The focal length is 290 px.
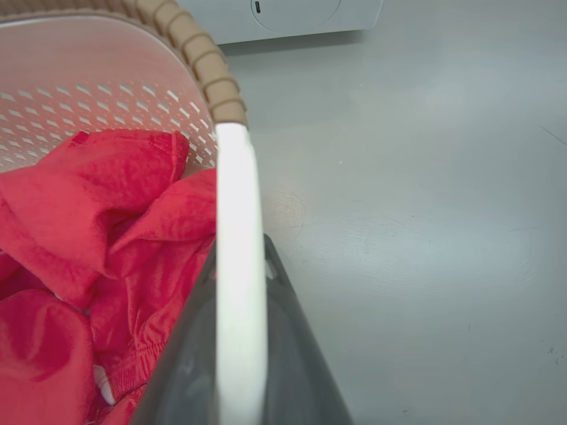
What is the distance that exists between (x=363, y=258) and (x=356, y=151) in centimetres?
13.4

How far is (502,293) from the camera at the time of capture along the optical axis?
0.350 meters

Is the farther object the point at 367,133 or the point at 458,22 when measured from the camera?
the point at 458,22

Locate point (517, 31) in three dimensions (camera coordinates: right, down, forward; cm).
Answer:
(30.7, -23.7, 41.1)

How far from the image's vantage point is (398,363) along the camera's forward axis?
13.71 inches

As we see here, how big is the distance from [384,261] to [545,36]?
360 mm

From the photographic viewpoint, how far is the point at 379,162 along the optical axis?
364 mm

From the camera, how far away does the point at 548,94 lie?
38.9cm

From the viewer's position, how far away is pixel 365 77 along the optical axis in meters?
0.302

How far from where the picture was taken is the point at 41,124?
6.98 inches

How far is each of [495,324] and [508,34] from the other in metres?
0.373

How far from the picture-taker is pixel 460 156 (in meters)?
0.393

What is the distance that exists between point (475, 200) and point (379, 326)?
0.195m

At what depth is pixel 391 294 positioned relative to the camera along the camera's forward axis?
0.368 meters

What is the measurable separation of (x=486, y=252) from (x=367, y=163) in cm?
17.9

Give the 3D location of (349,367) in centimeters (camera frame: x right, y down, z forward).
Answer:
(8.3, 19.3, 35.5)

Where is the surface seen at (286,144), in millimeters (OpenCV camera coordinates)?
(3, -76, 331)

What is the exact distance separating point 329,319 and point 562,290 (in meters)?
0.264

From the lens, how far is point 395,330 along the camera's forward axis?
0.358 metres
